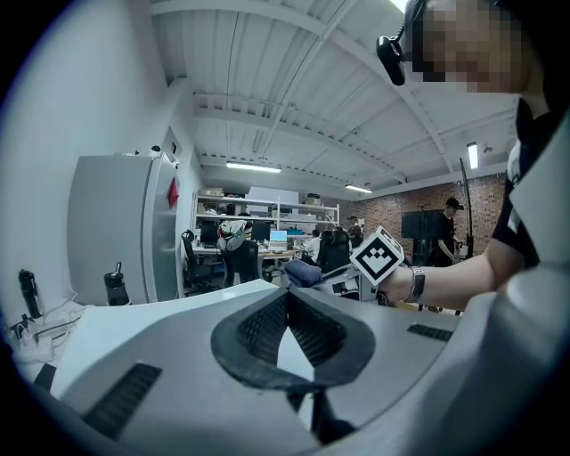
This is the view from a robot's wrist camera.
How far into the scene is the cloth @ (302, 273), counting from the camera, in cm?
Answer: ~27.0 cm
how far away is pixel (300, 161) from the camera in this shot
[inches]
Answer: ~129.5 in
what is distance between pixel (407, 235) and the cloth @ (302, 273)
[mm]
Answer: ~4027 mm
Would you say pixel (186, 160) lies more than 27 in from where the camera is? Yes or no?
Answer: Yes
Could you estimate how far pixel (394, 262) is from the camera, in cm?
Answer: ~17.1 cm
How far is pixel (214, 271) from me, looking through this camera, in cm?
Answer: ~183.8 cm
